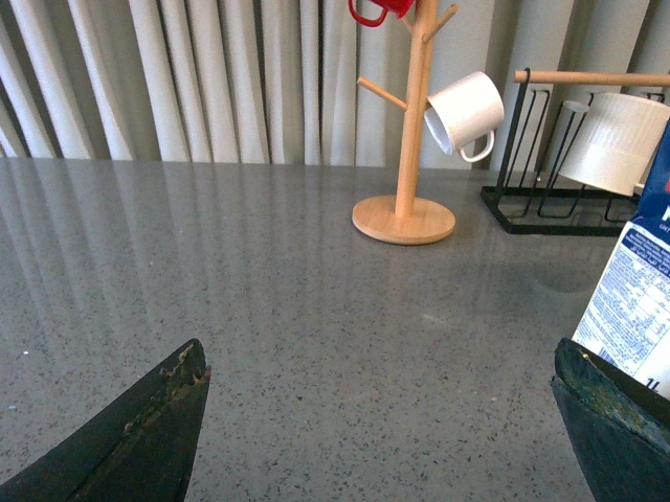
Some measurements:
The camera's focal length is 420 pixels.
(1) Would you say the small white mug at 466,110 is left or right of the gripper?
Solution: The answer is right.
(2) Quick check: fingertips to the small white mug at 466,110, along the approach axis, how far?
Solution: That'd be 38.0 cm.
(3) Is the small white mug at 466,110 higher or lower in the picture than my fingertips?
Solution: The small white mug at 466,110 is higher in the picture.
